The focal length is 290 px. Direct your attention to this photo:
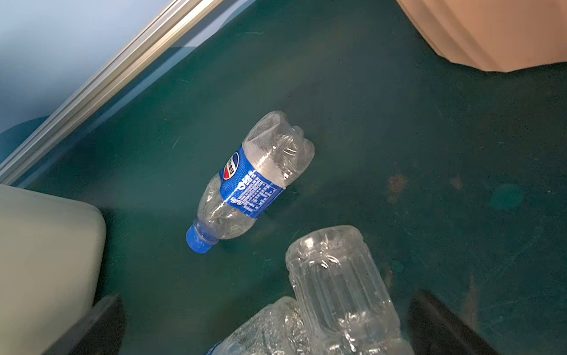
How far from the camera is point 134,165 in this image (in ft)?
1.488

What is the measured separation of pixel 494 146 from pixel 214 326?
0.291 m

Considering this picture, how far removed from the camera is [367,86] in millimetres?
280

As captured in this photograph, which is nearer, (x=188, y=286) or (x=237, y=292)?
(x=237, y=292)

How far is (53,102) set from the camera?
0.470 metres

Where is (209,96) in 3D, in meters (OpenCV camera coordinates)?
(-0.105, -0.108, 0.396)

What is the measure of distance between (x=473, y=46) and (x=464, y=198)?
0.099 m

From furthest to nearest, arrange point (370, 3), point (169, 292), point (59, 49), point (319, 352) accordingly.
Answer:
point (59, 49), point (169, 292), point (370, 3), point (319, 352)

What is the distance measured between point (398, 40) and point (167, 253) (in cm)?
34.4

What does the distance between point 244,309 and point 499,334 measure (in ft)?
0.647

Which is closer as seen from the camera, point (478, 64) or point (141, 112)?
point (478, 64)

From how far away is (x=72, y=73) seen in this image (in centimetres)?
42.5

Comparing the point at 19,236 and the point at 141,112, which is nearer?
the point at 19,236

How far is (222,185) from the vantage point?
0.274 m

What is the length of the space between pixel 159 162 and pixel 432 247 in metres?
0.357

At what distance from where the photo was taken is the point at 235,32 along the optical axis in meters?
0.396

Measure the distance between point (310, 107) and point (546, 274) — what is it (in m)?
0.209

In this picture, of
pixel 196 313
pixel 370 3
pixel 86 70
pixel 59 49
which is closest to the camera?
pixel 370 3

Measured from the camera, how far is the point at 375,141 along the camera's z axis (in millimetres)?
267

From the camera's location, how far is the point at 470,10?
15.7cm

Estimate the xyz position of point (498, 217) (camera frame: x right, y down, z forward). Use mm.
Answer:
(143, 24, 216)

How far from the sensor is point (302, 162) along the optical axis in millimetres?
266

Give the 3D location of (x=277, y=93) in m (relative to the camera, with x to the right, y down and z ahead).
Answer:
(-0.008, -0.094, 0.334)
